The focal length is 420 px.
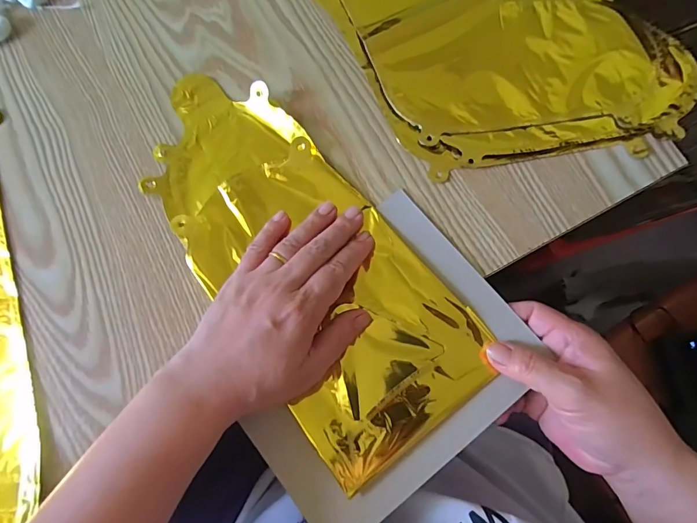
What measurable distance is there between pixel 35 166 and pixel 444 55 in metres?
0.338

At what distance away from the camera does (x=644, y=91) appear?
33.0 cm

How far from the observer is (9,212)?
32.3cm

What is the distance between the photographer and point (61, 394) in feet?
0.953

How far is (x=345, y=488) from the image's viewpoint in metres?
0.260

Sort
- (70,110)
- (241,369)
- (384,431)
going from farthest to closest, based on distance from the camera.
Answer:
1. (70,110)
2. (384,431)
3. (241,369)

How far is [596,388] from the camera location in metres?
0.241

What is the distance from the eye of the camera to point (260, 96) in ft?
1.069

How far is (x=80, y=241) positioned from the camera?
316mm

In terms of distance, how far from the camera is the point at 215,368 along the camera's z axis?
9.52 inches

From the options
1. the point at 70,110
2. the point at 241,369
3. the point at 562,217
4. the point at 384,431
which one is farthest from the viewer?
the point at 70,110

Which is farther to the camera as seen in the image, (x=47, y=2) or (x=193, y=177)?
(x=47, y=2)

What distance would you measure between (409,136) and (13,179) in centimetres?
31.3

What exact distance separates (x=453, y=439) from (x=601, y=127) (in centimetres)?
25.8

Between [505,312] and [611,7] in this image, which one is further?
[611,7]

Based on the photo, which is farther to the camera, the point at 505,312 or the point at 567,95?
the point at 567,95

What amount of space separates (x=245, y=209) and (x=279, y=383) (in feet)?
0.444

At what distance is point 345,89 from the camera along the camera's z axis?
33.9 cm

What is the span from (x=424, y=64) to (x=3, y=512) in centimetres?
43.4

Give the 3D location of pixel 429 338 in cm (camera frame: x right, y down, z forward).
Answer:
(5.6, 5.3, 28.8)

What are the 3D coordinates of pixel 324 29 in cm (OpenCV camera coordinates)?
(-2.0, -19.7, 35.4)

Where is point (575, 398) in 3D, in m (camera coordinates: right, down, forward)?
(0.132, 0.080, 0.244)

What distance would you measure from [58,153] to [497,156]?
346 mm
